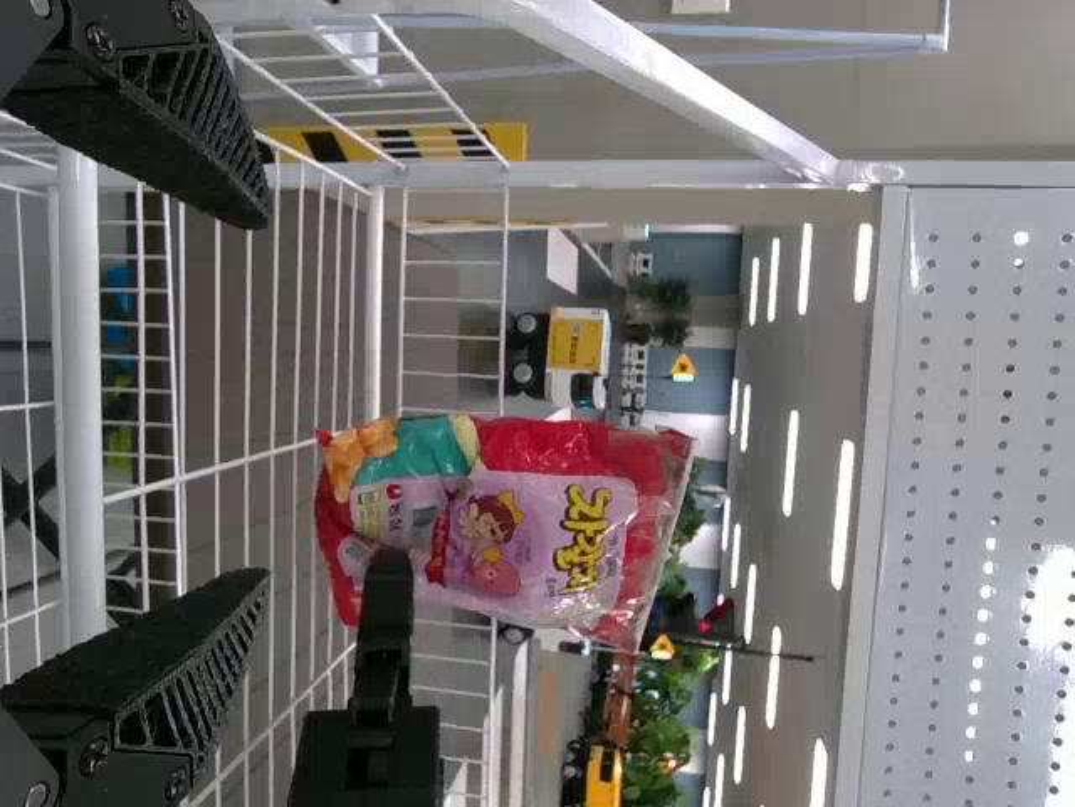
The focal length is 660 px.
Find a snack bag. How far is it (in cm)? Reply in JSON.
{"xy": [523, 523], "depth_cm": 36.3}
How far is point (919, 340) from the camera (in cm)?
41.6
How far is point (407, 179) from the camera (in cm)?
46.6
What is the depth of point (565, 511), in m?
0.361
